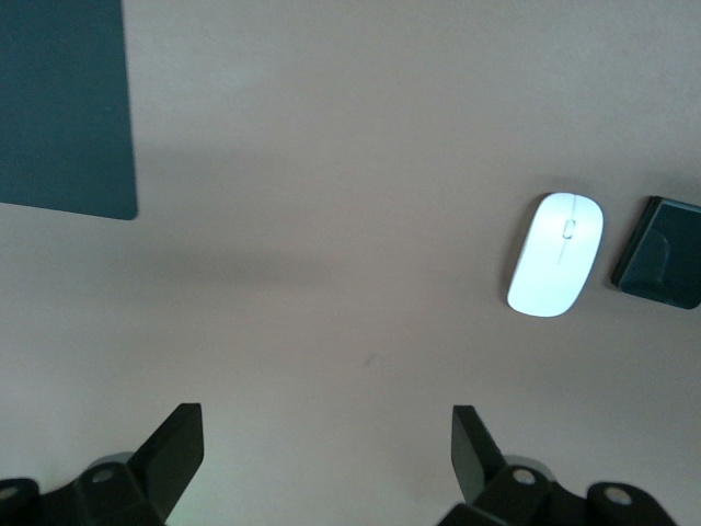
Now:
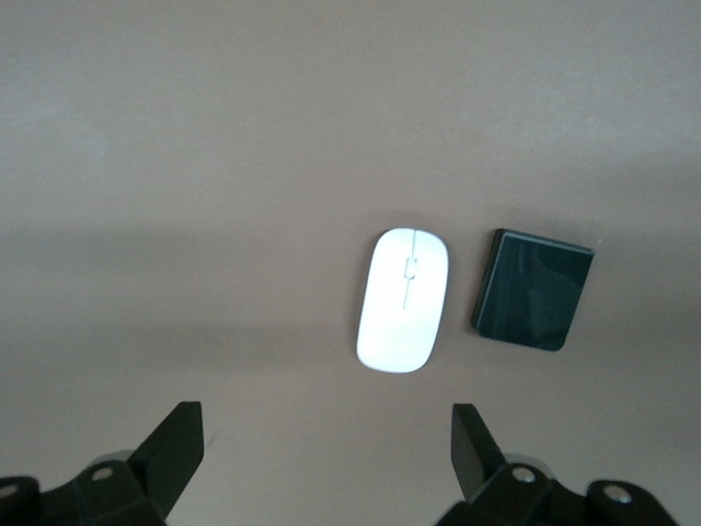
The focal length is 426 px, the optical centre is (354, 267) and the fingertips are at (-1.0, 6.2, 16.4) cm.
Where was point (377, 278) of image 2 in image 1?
[536, 237]
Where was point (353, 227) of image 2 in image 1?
[515, 189]
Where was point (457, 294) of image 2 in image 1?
[603, 252]
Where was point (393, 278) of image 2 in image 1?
[552, 237]
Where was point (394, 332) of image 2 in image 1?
[546, 283]
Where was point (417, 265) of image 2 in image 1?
[575, 227]
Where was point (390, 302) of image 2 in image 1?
[546, 257]
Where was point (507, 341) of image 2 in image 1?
[645, 297]
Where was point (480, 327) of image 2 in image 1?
[622, 283]
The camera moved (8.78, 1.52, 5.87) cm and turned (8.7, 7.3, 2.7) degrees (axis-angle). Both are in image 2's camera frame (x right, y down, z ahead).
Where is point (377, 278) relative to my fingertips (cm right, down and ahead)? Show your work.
Same point in image 1: (536, 237)
Lens distortion: small
With the camera's turn undone = (536, 237) rotated by (-8.7, -7.3, -2.7) degrees = (475, 295)
Disparity in x = 475 − 377 = 98 px
Pixels from centre = 475 − 354 = 121 px
Depth = (focal length × move right − pixels from centre × move ahead) ÷ disparity = (426 × 8.78 − 121 × 5.87) ÷ 98 = (3740.28 − 710.27) ÷ 98 = 3030.01 ÷ 98 = 30.9 cm
Right of the camera = (x − centre x) × depth ÷ focal length = (377 − 354) × 30.9 ÷ 426 = 1.7 cm
Down from the camera = (y − centre y) × depth ÷ focal length = (278 − 267) × 30.9 ÷ 426 = 0.8 cm
Offset = (right, down, depth) − fingertips = (1.7, 0.8, 30.9) − (-1.0, 6.2, 16.4) = (2.7, -5.4, 14.5) cm
Is that point where the fingertips would close? no
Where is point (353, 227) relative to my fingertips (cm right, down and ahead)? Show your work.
Same point in image 1: (515, 189)
Lens distortion: small
With the camera's turn undone = (515, 189) rotated by (-8.7, -7.3, -2.7) degrees = (451, 250)
Disparity in x = 451 − 353 = 98 px
Pixels from centre = 451 − 354 = 97 px
Depth = (focal length × move right − pixels from centre × move ahead) ÷ disparity = (426 × 8.78 − 97 × 5.87) ÷ 98 = (3740.28 − 569.39) ÷ 98 = 3170.89 ÷ 98 = 32.4 cm
Right of the camera = (x − centre x) × depth ÷ focal length = (353 − 354) × 32.4 ÷ 426 = -0.1 cm
Down from the camera = (y − centre y) × depth ÷ focal length = (227 − 267) × 32.4 ÷ 426 = -3.0 cm
Offset = (right, down, depth) − fingertips = (-0.1, -3.0, 32.4) − (-1.0, 6.2, 16.4) = (0.9, -9.2, 16.0) cm
Is that point where the fingertips would close? no
